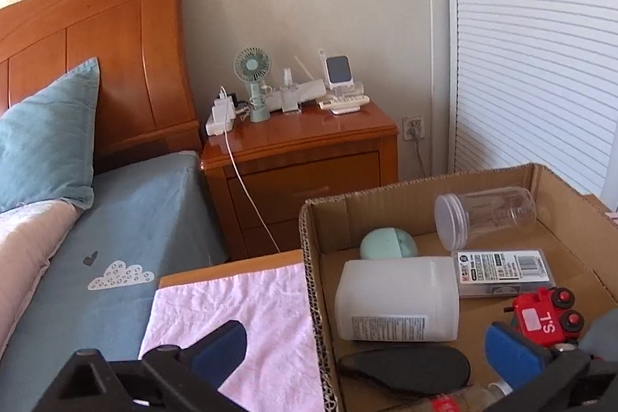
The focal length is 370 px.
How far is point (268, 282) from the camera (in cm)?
35.1
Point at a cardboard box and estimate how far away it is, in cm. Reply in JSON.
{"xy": [593, 257], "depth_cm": 29.7}
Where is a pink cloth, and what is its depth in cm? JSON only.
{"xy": [277, 381], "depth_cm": 26.3}
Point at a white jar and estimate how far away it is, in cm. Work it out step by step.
Pixel: (388, 300)
Edges: (335, 302), (458, 297)
Apparent span = √((458 - 335)² + (302 - 297)²) = 123 px
Physical span ≈ 8.2 cm
Distance = focal length · physical span / apparent span = 370 · 8.2 / 123 = 24.7 cm
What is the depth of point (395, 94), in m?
1.236
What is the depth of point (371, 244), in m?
0.333
